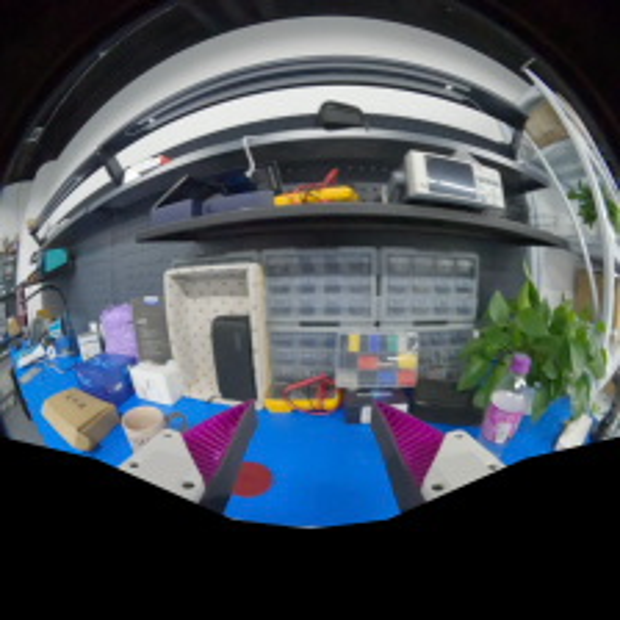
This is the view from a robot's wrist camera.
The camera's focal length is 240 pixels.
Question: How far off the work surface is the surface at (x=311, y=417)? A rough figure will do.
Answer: It's 0 cm up.

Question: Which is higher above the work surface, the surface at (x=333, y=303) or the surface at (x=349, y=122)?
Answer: The surface at (x=349, y=122) is higher.

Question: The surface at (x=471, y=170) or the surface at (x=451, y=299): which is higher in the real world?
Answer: The surface at (x=471, y=170) is higher.

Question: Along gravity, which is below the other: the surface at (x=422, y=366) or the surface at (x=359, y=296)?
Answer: It's the surface at (x=422, y=366).

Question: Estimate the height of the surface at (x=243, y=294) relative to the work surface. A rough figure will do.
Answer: It's 27 cm up.

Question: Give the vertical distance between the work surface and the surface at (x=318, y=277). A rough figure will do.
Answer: Its height is 31 cm.

